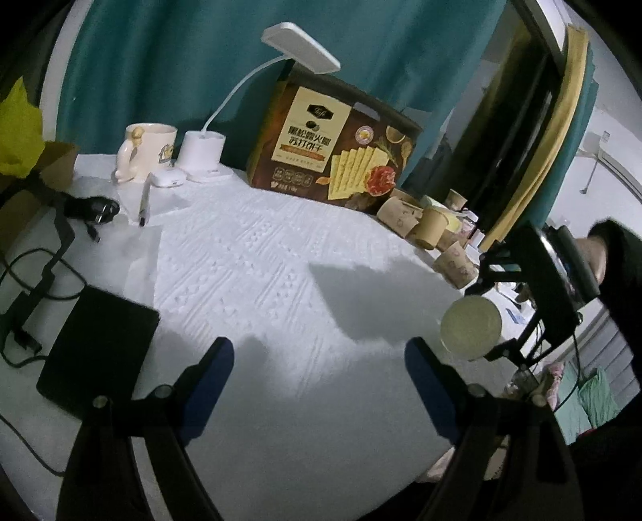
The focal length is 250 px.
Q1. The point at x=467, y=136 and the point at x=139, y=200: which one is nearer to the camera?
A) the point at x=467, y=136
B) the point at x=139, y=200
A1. B) the point at x=139, y=200

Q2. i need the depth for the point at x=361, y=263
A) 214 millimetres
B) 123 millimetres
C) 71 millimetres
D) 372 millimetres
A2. D) 372 millimetres

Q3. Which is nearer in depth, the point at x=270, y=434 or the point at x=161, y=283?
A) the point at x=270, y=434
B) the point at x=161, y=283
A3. A) the point at x=270, y=434

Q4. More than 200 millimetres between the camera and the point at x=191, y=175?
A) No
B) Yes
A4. B) Yes

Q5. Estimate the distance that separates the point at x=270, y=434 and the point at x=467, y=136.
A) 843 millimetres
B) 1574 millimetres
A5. B) 1574 millimetres

